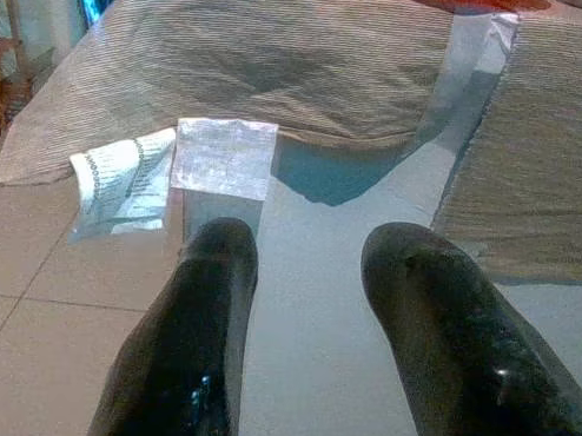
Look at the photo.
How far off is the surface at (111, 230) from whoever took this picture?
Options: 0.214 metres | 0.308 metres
0.308 metres
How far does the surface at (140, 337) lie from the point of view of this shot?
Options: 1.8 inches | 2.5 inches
2.5 inches
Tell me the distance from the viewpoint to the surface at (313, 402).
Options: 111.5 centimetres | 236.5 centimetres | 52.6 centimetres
52.6 centimetres
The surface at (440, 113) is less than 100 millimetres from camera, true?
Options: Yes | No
No
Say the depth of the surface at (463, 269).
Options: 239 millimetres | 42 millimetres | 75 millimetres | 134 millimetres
75 millimetres
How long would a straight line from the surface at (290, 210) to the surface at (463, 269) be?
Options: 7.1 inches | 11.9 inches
11.9 inches
